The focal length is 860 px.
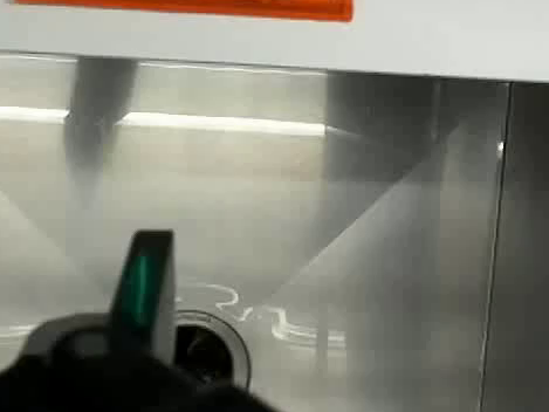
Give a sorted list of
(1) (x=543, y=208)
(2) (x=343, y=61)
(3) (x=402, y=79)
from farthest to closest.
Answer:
(3) (x=402, y=79), (1) (x=543, y=208), (2) (x=343, y=61)

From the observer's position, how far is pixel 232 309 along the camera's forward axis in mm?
767

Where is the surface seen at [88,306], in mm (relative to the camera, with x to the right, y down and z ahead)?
(-162, 87, 742)

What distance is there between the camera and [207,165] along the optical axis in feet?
2.426

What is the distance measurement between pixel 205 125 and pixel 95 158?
9.7 cm

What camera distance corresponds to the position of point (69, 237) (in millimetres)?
728

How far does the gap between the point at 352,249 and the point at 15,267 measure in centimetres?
29.5

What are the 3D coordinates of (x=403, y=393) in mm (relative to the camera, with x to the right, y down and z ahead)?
(119, 174, 811)

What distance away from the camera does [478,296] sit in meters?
0.807

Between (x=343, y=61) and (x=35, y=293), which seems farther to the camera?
(x=35, y=293)

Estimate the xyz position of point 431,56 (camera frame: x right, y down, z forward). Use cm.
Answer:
(10.5, -10.1, 58.1)

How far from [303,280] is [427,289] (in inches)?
4.59

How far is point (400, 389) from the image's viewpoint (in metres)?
0.809

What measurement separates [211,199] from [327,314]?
0.495 ft

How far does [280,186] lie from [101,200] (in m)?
0.156

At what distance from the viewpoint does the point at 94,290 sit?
29.18 inches

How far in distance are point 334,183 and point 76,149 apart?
226 mm

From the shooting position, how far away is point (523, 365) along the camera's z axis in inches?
29.09

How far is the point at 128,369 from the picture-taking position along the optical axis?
0.111m

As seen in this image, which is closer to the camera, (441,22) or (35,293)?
(441,22)

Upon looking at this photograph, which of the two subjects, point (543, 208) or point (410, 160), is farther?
point (410, 160)

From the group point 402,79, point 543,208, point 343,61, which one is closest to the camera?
point 343,61

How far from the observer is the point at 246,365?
77.6 cm
